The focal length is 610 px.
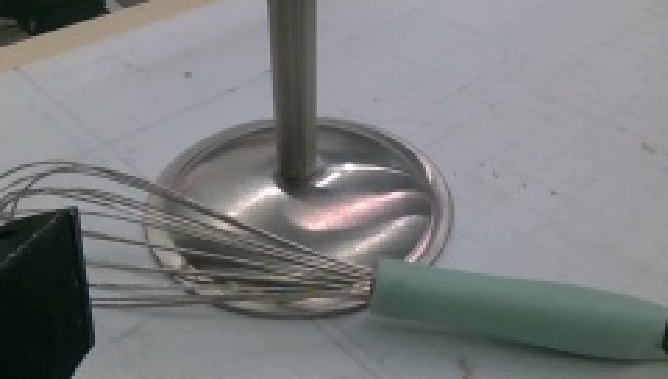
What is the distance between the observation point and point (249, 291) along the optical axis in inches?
9.73

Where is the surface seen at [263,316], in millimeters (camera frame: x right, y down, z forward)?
(-29, 51, 242)

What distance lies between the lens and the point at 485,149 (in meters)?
0.336

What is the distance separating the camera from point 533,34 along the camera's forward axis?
451 mm

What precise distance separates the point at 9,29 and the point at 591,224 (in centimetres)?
209.8

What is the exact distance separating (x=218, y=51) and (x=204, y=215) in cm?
18.3

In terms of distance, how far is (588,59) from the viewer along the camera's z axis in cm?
41.9

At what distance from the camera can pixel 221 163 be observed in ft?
1.038

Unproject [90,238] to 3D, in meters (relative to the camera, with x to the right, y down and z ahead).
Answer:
(-0.114, 0.023, 0.278)

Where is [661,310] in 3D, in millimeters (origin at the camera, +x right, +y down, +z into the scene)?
(120, 45, 223)

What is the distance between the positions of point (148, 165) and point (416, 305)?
6.75 inches

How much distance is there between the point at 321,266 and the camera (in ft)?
0.848

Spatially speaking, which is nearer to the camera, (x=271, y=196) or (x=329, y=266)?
(x=329, y=266)

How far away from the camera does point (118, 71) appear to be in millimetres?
406

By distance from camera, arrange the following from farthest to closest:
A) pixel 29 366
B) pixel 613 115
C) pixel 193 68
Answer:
1. pixel 193 68
2. pixel 613 115
3. pixel 29 366

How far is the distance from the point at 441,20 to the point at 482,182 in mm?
200

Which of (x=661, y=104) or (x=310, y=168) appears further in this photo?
(x=661, y=104)

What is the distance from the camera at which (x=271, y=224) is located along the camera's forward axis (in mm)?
278

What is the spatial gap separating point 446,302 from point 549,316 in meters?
0.037

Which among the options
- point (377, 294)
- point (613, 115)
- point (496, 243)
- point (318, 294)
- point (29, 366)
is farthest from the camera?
point (613, 115)

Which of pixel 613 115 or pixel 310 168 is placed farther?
pixel 613 115

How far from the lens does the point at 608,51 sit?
429 millimetres

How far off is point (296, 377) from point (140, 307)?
73mm
